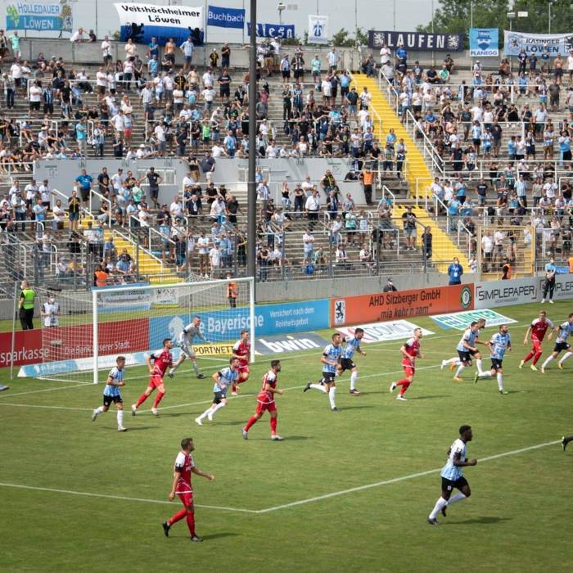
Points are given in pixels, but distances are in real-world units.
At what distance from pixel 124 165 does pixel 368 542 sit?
38.3 metres

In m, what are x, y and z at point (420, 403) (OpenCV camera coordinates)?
(3.53, 3.08, 33.31)

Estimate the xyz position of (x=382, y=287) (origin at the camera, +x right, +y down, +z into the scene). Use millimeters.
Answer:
(4216, 54, 55375)

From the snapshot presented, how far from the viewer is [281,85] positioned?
67250mm

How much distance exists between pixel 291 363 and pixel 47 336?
7877mm

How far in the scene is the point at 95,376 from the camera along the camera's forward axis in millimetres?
36812

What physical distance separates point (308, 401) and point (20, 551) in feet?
49.1

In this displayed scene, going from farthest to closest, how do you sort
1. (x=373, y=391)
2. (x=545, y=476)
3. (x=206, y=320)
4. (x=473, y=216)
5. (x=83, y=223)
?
(x=473, y=216), (x=83, y=223), (x=206, y=320), (x=373, y=391), (x=545, y=476)

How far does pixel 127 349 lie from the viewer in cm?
3956

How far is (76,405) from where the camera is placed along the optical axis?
3319 cm

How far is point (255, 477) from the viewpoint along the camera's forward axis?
81.3 ft

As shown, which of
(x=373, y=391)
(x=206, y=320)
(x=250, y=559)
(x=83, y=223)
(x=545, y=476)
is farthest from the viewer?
(x=83, y=223)

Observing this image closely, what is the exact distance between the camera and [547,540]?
20.1m

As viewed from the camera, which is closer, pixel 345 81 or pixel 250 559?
pixel 250 559

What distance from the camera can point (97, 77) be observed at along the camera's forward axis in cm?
6000

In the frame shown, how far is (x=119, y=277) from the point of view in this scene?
48469 millimetres

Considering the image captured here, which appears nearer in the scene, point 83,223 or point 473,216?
point 83,223

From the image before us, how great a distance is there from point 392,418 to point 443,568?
1252 centimetres

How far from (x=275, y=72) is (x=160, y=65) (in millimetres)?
7380

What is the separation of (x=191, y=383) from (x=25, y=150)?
2104 centimetres

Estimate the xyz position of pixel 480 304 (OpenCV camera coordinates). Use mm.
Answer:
(8088, 769, 52781)

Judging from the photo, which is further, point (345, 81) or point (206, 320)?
point (345, 81)

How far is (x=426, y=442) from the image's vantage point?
28.1m
